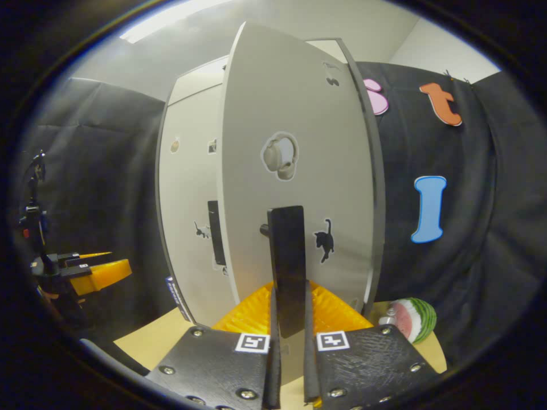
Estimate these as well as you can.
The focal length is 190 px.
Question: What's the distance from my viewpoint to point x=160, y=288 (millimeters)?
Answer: 713 millimeters.

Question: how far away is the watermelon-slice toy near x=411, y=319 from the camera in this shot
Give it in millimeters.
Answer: 385 millimeters.

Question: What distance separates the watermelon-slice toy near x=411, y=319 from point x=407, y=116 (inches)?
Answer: 36.2 inches.

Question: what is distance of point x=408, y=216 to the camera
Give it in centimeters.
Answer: 58.2 centimeters.

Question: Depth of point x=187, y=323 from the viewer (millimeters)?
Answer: 559 millimeters.

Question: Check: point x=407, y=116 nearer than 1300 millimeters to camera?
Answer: Yes.

